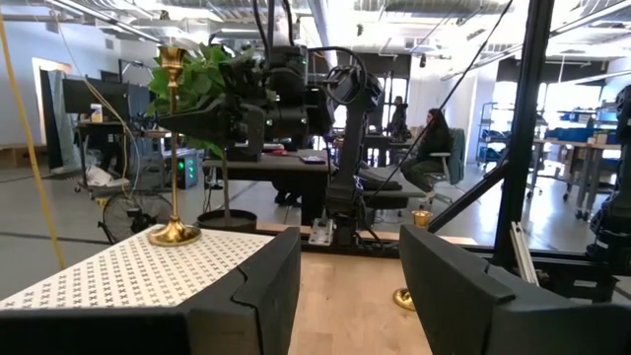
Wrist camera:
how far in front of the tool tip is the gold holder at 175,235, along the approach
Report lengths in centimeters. Around 26.7 cm.
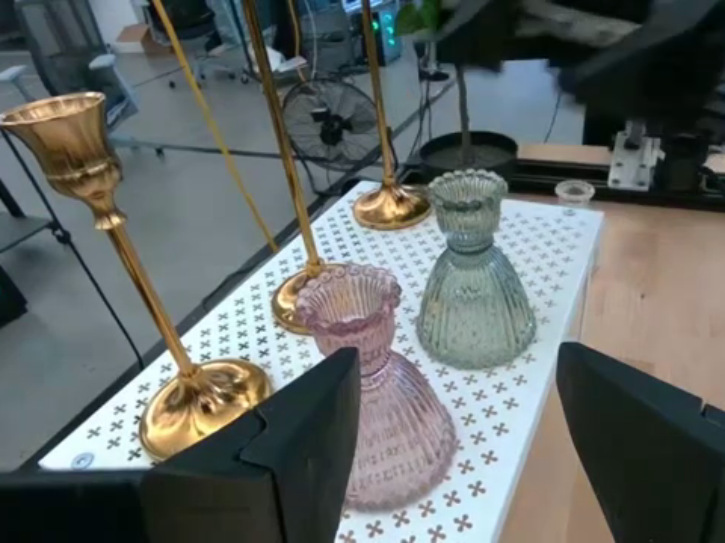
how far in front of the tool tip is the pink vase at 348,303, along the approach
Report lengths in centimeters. Around 6.8 cm.
